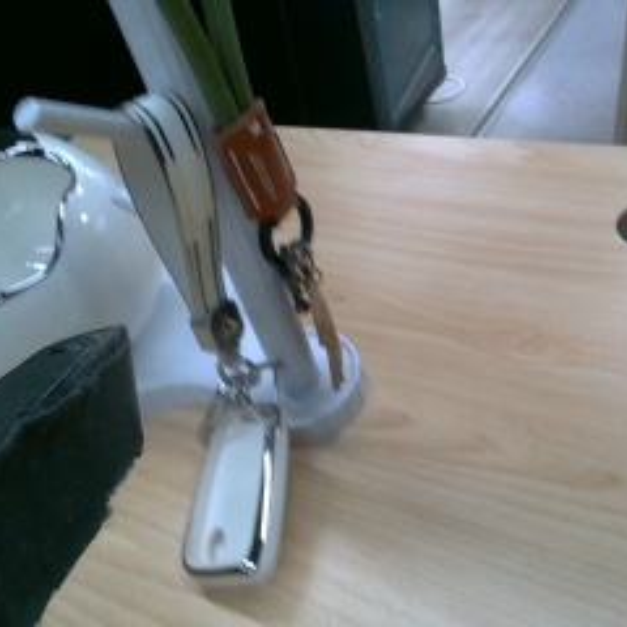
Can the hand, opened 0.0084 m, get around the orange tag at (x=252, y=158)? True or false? False
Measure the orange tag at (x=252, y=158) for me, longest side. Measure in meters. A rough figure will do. 0.03 m end to end.
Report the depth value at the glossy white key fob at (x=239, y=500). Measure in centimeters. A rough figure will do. Maybe 20 cm.
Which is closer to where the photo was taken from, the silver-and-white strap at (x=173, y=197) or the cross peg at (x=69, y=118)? The cross peg is closer to the camera.
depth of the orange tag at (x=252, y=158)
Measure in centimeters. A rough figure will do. The camera is 17 cm from the orange tag at (x=252, y=158).
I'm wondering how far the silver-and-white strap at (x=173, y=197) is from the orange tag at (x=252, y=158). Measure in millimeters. Best guess: 27 mm.
